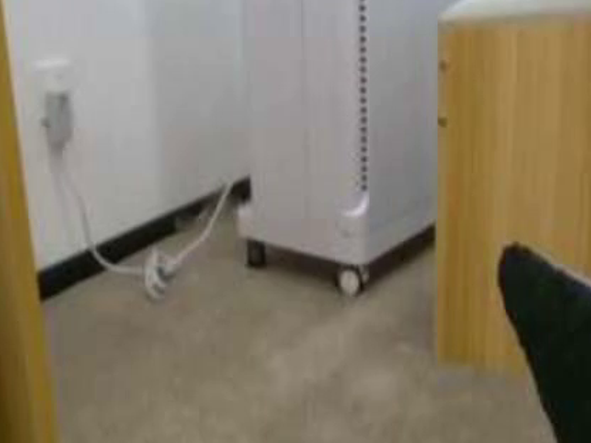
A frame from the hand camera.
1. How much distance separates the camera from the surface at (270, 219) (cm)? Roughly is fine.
152 centimeters.
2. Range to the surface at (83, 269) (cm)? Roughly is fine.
159 centimeters.
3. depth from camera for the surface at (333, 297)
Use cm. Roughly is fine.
143 centimeters.
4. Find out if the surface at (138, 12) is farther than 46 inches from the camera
Yes.
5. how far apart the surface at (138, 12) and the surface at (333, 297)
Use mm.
729 millimeters.
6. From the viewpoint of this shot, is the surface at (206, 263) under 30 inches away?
No.
